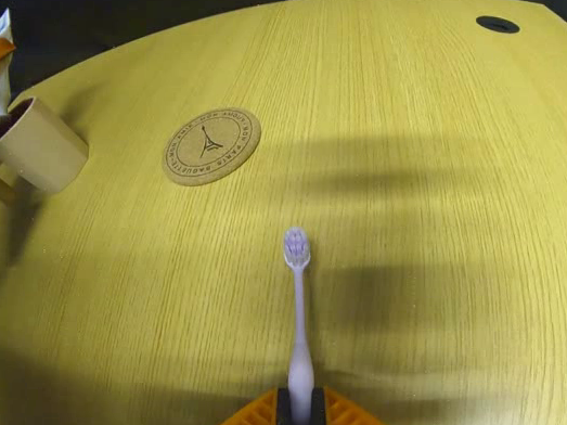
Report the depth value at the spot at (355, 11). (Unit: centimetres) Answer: About 38.6 cm.
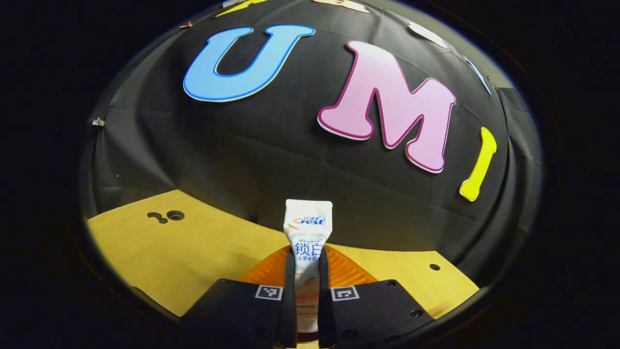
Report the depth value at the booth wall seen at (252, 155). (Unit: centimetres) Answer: About 30.4 cm.
